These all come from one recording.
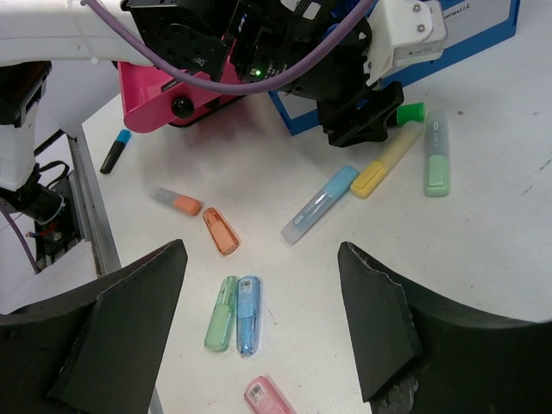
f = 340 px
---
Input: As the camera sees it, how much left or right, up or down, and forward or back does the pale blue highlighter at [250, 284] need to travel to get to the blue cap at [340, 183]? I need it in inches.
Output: 4.2 inches right, 4.6 inches up, 0.8 inches forward.
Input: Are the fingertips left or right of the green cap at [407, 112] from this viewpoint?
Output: Left.
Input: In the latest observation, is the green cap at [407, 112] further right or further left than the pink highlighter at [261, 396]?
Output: Right.
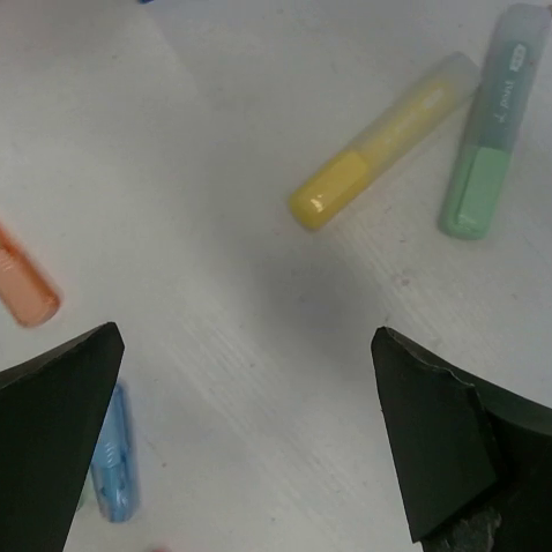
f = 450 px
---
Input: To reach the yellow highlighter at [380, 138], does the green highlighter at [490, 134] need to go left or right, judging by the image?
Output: Left.
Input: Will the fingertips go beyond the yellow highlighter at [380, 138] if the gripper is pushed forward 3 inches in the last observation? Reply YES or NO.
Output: NO.
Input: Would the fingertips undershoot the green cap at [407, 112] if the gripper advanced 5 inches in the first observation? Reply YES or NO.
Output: YES.
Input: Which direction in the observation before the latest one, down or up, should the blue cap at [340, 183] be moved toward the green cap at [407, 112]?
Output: Up.
